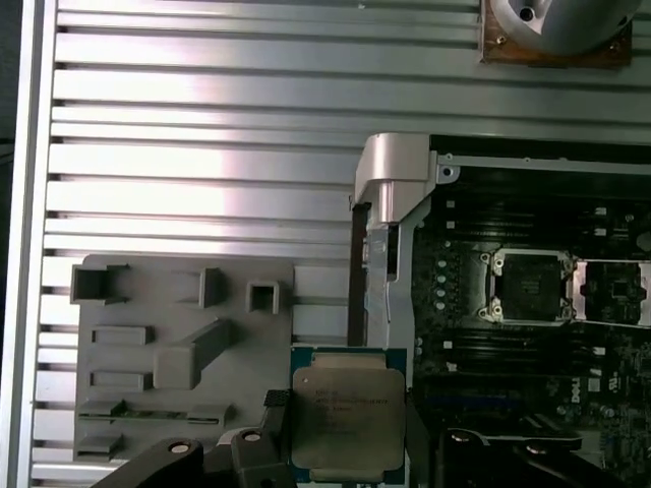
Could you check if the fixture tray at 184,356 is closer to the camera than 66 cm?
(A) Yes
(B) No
A
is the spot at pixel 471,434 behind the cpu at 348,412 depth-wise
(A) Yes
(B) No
B
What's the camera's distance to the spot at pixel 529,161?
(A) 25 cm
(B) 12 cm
A
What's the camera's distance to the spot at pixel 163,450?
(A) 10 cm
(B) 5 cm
A
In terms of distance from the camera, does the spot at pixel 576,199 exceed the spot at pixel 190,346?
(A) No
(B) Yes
B
